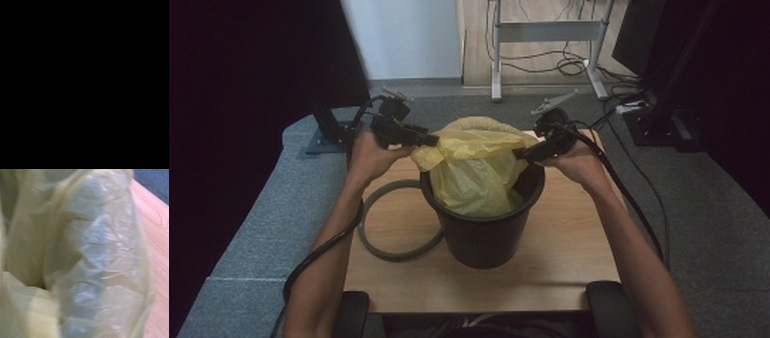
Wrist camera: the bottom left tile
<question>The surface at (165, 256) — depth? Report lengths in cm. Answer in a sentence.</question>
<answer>The distance from the camera to the surface at (165, 256) is 42.6 cm.</answer>
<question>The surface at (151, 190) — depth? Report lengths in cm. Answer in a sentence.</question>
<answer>The distance from the camera to the surface at (151, 190) is 138.4 cm.</answer>
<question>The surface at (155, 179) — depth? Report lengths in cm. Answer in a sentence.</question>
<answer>The distance from the camera to the surface at (155, 179) is 142.9 cm.</answer>
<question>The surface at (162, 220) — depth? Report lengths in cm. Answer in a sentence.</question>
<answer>The distance from the camera to the surface at (162, 220) is 46.3 cm.</answer>
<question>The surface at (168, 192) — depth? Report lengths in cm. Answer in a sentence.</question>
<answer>The distance from the camera to the surface at (168, 192) is 139.4 cm.</answer>
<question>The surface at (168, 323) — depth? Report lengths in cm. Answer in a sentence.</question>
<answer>The distance from the camera to the surface at (168, 323) is 37.0 cm.</answer>
